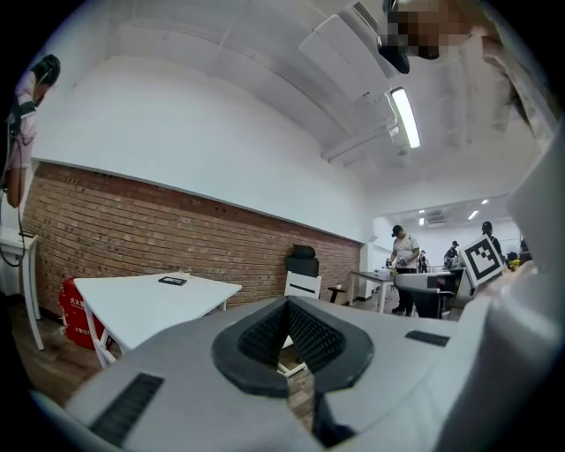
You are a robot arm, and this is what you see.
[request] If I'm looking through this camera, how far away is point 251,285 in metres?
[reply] 1.30
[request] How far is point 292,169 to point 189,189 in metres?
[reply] 1.26
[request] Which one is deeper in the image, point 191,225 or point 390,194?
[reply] point 390,194
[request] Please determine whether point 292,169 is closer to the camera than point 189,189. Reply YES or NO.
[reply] NO
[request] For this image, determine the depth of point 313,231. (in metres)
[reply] 1.99
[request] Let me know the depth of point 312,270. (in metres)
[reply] 1.58
